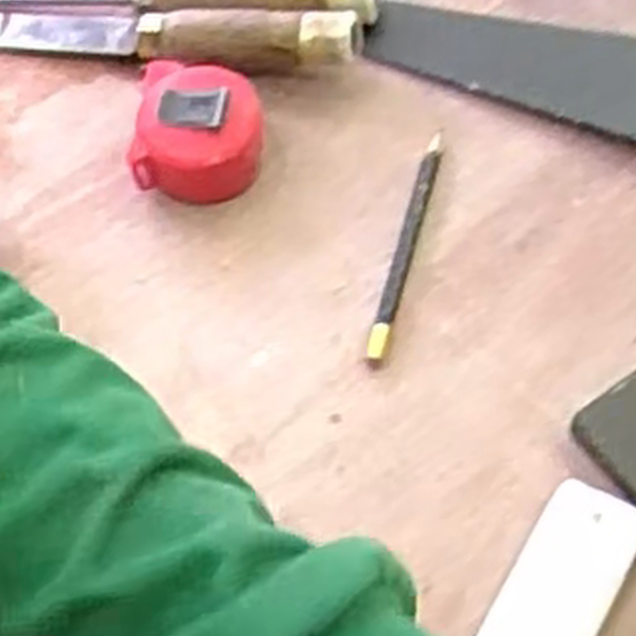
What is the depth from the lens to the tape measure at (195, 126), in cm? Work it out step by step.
Edge pixels: (196, 65), (196, 207)
True span across the line of sight ~ 7.1 cm
Span in the image = 207 - 65 = 142 px
Focal length ~ 1210 px
Distance = focal length * true span / span in the image = 1210 * 7.1 / 142 = 60.5 cm
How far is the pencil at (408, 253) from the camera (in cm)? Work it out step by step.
Edge pixels: (437, 136), (371, 370)
True span across the line of sight ~ 11.8 cm
Span in the image = sqrt((437 - 371)**2 + (370 - 136)**2) = 243 px
Distance = focal length * true span / span in the image = 1210 * 11.8 / 243 = 58.8 cm
